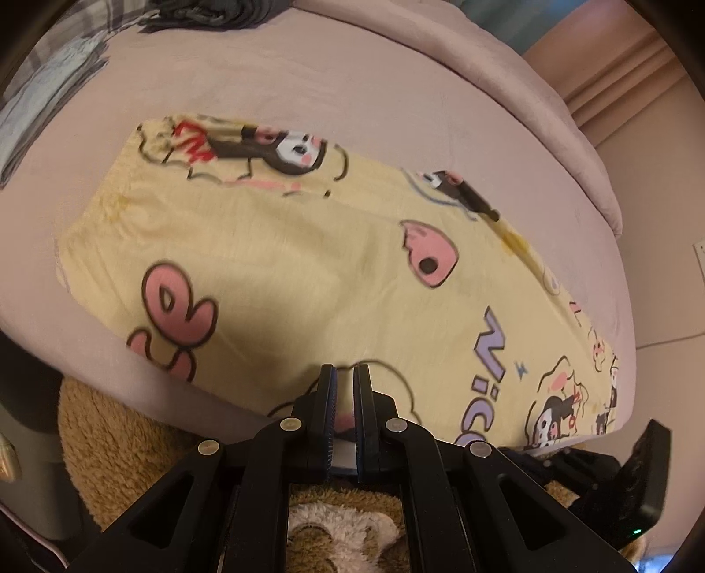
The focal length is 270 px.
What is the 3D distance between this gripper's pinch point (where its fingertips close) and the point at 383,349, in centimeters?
3.3

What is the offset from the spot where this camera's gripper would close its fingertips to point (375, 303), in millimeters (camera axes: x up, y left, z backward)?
(32, -14, -30)

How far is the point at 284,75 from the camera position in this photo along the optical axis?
0.694ft

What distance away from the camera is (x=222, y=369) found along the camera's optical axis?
0.385ft

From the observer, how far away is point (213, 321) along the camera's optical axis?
0.385 ft

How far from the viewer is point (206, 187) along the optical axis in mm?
129

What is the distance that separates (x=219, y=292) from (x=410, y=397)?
0.408ft

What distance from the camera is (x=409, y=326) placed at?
170mm

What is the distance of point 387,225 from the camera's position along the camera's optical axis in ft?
0.588

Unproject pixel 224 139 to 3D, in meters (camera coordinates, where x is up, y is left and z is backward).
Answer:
(0.108, 0.086, -0.145)

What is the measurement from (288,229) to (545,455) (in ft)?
0.866

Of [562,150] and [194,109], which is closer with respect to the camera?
[194,109]

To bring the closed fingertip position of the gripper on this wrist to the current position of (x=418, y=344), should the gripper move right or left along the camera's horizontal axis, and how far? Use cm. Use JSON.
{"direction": "right", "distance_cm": 4.3}

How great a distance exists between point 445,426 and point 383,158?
0.222 meters

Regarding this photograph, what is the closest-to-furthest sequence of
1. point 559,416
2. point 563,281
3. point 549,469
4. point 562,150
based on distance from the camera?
point 549,469 < point 559,416 < point 563,281 < point 562,150

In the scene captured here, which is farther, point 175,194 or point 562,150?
point 562,150

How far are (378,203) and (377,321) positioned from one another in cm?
9.1

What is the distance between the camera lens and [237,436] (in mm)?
127

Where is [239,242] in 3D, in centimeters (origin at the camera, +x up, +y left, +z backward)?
(3.0, 5.9, -13.2)

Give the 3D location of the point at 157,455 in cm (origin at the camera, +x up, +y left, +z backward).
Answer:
(-9.4, 11.7, -11.2)

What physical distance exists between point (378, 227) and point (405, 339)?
0.075m

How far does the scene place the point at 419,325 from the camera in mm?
174

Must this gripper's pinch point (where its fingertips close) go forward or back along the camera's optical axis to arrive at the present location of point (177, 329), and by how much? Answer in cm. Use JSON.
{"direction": "back", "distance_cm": 2.2}

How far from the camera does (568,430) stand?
22.5 cm

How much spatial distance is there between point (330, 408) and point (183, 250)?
0.102 m

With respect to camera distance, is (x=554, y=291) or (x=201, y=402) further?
(x=554, y=291)

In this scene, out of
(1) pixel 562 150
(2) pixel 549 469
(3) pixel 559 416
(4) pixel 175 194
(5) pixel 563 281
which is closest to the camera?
(4) pixel 175 194
